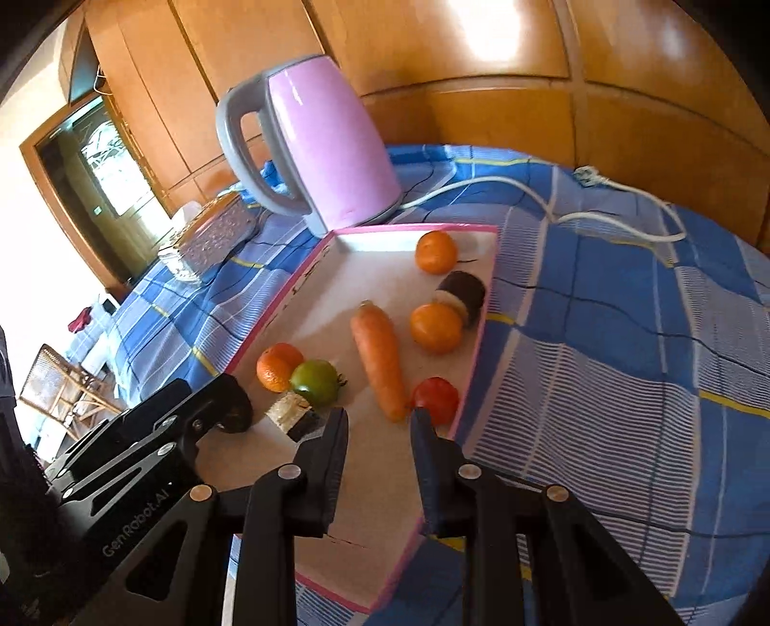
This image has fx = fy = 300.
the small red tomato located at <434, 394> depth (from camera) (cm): 16.7
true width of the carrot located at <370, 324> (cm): 2.5
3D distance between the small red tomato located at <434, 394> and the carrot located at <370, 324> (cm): 7.3
